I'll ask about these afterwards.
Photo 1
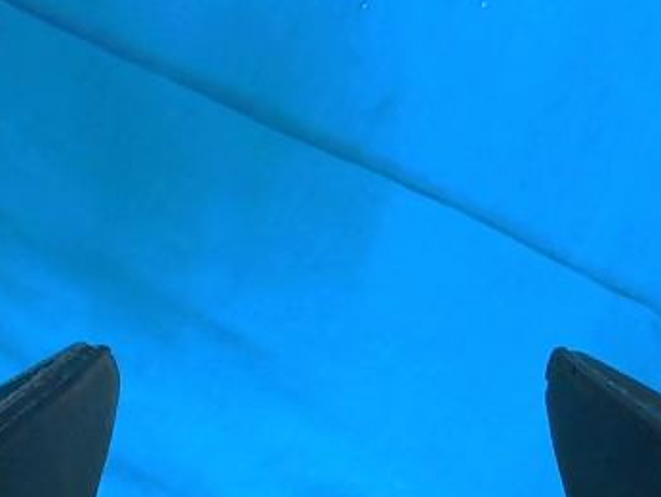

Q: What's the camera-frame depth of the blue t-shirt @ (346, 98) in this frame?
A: Approx. 8.5in
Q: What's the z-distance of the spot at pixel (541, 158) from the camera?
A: Approx. 9.5in
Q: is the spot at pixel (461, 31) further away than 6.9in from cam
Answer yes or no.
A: Yes
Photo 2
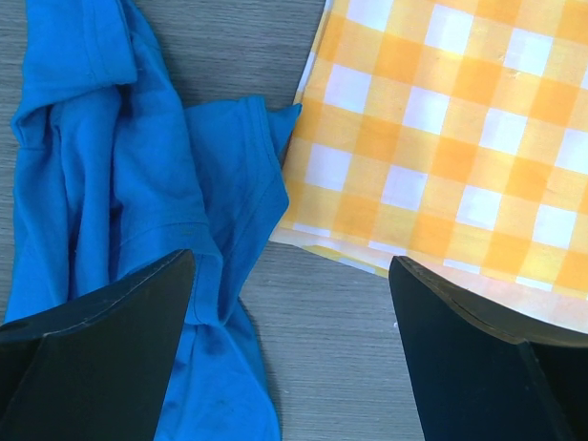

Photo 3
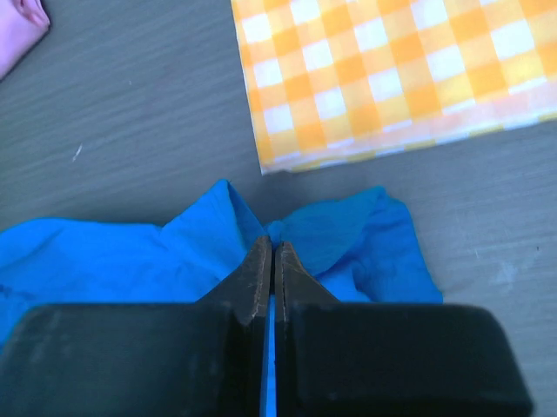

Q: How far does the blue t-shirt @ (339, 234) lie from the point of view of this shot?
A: Approx. 11.5in
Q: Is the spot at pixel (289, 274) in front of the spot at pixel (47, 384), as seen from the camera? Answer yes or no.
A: No
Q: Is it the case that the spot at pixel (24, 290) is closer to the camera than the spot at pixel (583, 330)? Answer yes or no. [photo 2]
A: Yes
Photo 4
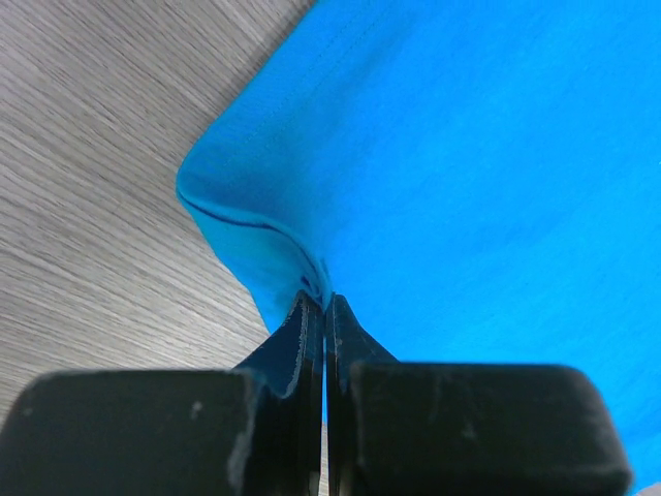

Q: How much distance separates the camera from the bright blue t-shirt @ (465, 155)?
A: Approx. 7.3in
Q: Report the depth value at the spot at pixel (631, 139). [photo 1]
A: Approx. 9.9in
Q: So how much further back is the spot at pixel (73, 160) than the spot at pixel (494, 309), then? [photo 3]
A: Approx. 5.7in
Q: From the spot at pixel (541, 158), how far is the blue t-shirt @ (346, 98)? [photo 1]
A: Approx. 2.8in
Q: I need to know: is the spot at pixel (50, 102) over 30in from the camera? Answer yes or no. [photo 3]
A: No
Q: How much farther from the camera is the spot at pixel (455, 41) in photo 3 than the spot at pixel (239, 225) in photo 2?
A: 2.9in
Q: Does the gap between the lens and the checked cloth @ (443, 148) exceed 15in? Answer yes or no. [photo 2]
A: No
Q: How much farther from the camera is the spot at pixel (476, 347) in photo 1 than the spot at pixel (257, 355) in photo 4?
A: 6.7in
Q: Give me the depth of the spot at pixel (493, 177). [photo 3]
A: Approx. 11.2in
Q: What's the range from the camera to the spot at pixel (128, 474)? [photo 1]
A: Approx. 9.1in
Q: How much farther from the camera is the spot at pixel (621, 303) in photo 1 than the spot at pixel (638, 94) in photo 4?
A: 2.8in
